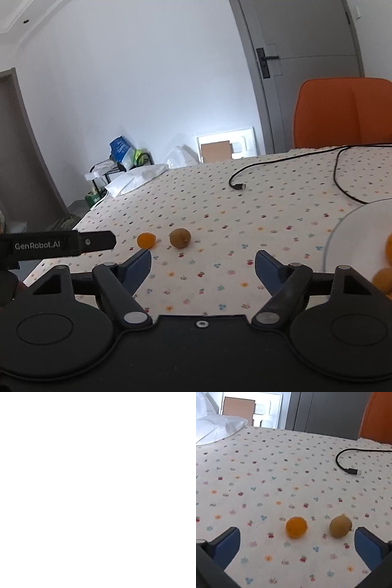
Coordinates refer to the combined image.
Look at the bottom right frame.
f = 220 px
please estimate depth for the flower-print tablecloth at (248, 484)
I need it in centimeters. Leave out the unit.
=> 31.5
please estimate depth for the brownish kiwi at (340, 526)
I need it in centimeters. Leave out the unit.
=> 25.4
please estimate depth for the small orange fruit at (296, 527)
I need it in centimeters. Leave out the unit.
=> 24.3
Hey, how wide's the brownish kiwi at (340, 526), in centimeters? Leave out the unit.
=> 3.0
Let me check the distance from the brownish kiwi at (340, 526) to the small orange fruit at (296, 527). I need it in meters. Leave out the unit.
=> 0.054
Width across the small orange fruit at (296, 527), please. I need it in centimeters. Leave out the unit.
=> 2.5
